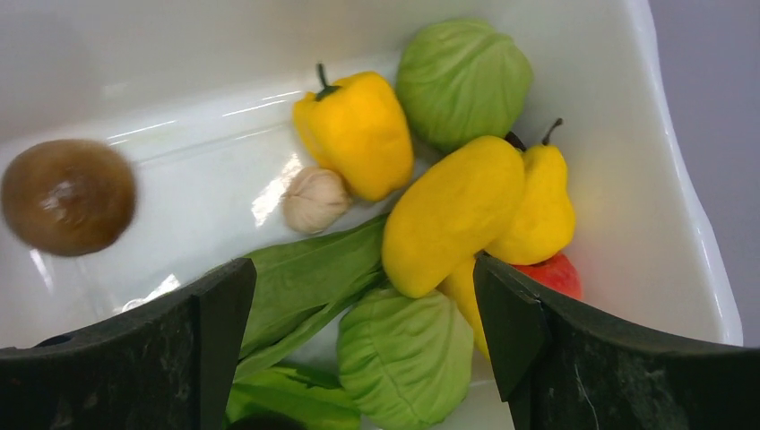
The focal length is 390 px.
The true width of the yellow pepper @ (x=349, y=120) is 71 mm.
The width of the garlic bulb is 49 mm.
